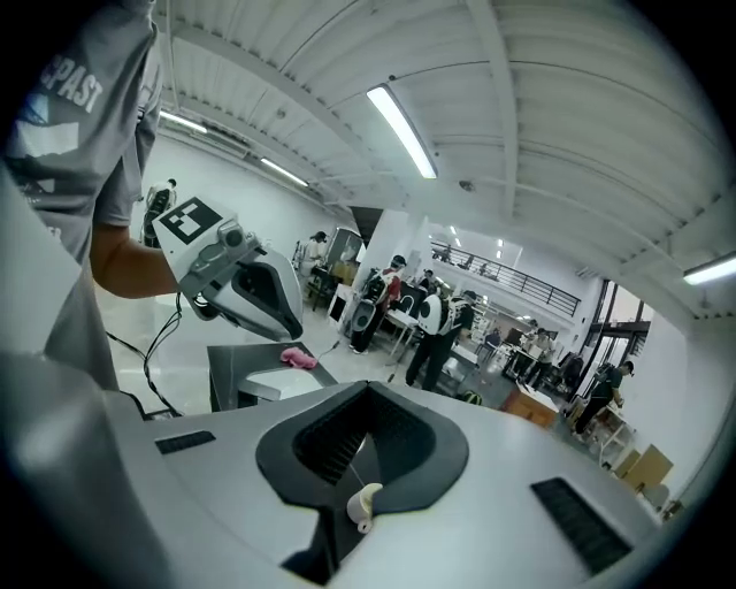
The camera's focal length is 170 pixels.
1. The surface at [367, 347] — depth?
I'd estimate 113.9 inches.
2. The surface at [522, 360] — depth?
I'd estimate 133.2 inches.
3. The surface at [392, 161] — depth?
I'd estimate 83.0 inches.
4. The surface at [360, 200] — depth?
I'd estimate 155.8 inches.
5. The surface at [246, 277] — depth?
I'd estimate 6.8 inches.
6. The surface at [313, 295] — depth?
I'd estimate 154.5 inches.
